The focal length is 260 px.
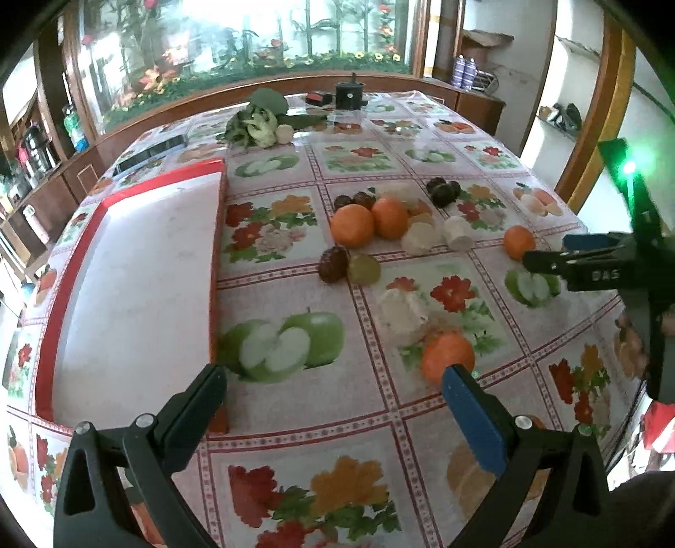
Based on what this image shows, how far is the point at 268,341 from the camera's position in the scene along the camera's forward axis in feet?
0.558

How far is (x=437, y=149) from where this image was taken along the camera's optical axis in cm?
35.0

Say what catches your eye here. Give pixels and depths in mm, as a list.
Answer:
- floral tablecloth (295, 422): 139 mm
- red-rimmed tray (127, 270): 201 mm

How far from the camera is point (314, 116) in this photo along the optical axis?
0.392 meters

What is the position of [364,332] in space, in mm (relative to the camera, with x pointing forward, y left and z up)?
(175, -21, -29)

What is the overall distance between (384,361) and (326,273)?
74 mm

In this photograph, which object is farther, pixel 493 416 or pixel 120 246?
pixel 120 246

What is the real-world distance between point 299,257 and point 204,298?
0.084 meters

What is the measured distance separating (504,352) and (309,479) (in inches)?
6.34

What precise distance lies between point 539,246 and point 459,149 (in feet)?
0.738

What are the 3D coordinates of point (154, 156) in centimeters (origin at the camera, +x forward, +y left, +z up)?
(34.9, 33.3, 24.9)

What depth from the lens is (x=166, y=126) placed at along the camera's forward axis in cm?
46.7

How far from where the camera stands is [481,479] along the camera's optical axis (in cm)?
10.9

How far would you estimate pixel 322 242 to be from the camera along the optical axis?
223 mm

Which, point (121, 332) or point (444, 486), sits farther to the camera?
point (121, 332)

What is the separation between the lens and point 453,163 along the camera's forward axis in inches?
12.72

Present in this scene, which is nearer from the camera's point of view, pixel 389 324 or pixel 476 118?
pixel 389 324

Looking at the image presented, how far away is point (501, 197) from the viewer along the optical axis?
0.908ft
